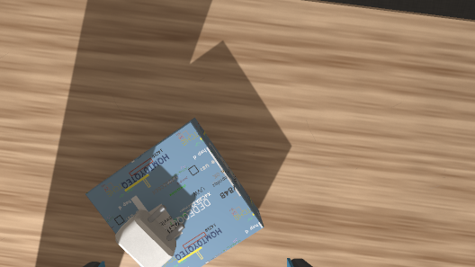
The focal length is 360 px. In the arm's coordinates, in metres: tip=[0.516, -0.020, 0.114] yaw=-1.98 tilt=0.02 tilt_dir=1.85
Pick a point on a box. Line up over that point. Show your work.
Box: pixel (186, 199)
Spot straight below the gripper: (206, 192)
Error right in the picture ≈ -0.015 m
Error up in the picture ≈ -0.005 m
Picture right, in the arm's axes = (cos(yaw), sin(yaw)) = (cos(-1.98), sin(-1.98)) = (-0.398, -0.917)
Picture up, in the arm's axes = (-sin(yaw), cos(yaw)) = (0.917, -0.398)
Move = error right × picture right + error up × picture up = -0.015 × (-0.398, -0.917) + (-0.005) × (0.917, -0.398) = (0.001, 0.016) m
Target = tip + move = (0.516, -0.020) + (0.001, 0.016) = (0.517, -0.004) m
Distance to move = √(0.001² + 0.016²) = 0.016 m
Lined up before moving (within 0.02 m)? 0.016 < 0.02, so yes
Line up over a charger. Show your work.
Charger: pixel (147, 239)
Spot straight below the gripper: (206, 192)
Error right in the picture ≈ -0.040 m
Error up in the picture ≈ -0.026 m
Picture right, in the arm's axes = (cos(yaw), sin(yaw)) = (cos(-1.98), sin(-1.98)) = (-0.398, -0.917)
Picture up, in the arm's axes = (-sin(yaw), cos(yaw)) = (0.917, -0.398)
Move = error right × picture right + error up × picture up = -0.040 × (-0.398, -0.917) + (-0.026) × (0.917, -0.398) = (-0.008, 0.047) m
Target = tip + move = (0.516, -0.020) + (-0.008, 0.047) = (0.508, 0.027) m
Distance to move = √((-0.008)² + 0.047²) = 0.048 m
Lined up before moving (within 0.02 m)? 0.048 ≥ 0.02, so no
